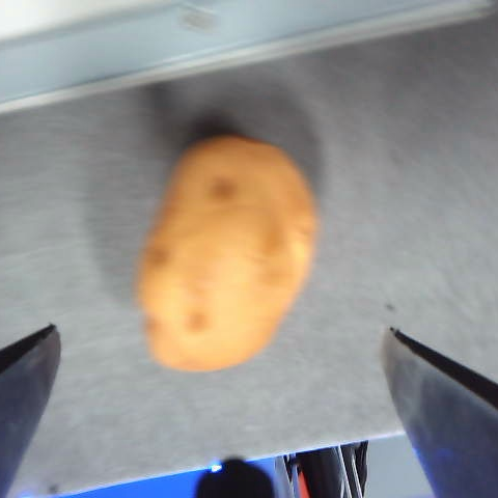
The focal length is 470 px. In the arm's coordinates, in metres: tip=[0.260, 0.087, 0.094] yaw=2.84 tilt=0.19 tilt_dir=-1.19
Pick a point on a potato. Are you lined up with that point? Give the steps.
Potato: at (227, 251)
Where the gripper would land: (242, 289)
Offset right in the picture ~ -0.006 m
Offset up in the picture ~ 0.014 m
Picture right, in the arm's axes = (cos(yaw), sin(yaw)) = (cos(2.84), sin(2.84)) = (-0.955, 0.297)
Picture up, in the arm's axes = (-sin(yaw), cos(yaw)) = (-0.297, -0.955)
Move = offset right * picture right + offset up * picture up = -0.006 * (-0.955, 0.297) + 0.014 * (-0.297, -0.955) = (0.002, -0.015) m
Goal = tip + move = (0.260, 0.087) + (0.002, -0.015) = (0.262, 0.072) m
Length of the move = sqrt(0.002**2 + (-0.015)**2) = 0.015 m
Lined up (within 0.02 m)? 0.015 < 0.02, so yes
